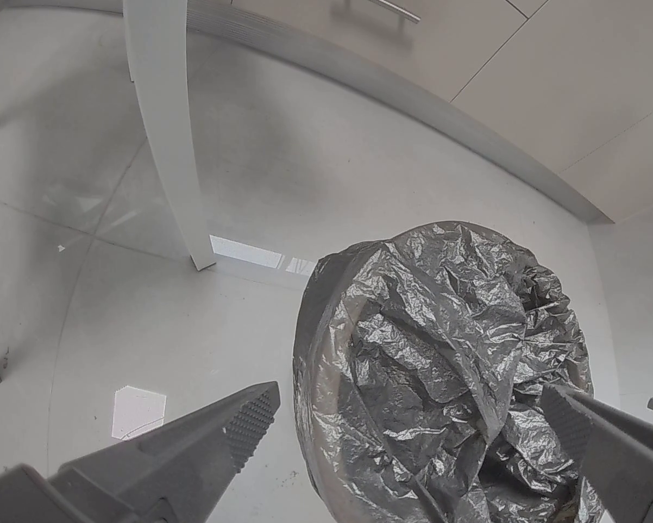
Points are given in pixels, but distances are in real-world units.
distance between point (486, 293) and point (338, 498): 12.6 centimetres
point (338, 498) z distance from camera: 9.4 centimetres
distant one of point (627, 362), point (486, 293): point (627, 362)
